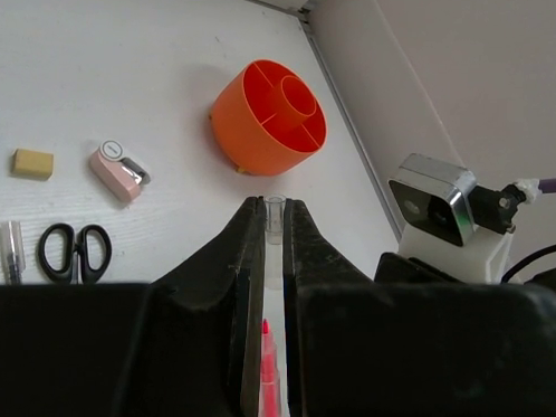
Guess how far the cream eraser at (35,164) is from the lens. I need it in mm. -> 411
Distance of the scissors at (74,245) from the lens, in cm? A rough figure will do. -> 41
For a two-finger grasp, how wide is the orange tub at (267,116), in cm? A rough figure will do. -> 14
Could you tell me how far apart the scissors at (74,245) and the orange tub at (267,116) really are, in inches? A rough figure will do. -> 11
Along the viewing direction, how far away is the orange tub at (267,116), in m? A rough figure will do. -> 0.56
